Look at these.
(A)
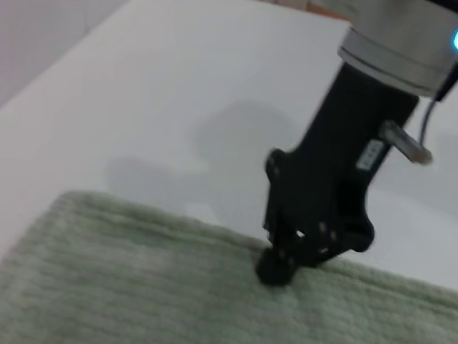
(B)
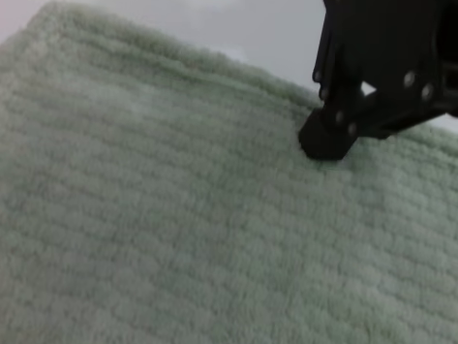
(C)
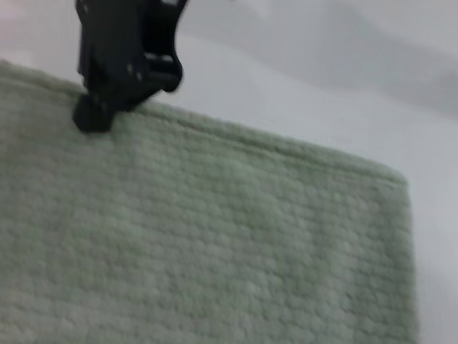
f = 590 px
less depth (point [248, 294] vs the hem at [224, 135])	point [248, 294]
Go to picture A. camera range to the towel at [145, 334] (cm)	33.4
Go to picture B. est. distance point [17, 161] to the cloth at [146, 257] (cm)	7.3
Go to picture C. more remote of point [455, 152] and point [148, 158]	point [455, 152]
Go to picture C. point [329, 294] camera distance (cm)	32.2
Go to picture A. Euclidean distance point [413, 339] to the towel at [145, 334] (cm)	15.7
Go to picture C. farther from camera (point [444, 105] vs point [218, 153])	point [444, 105]
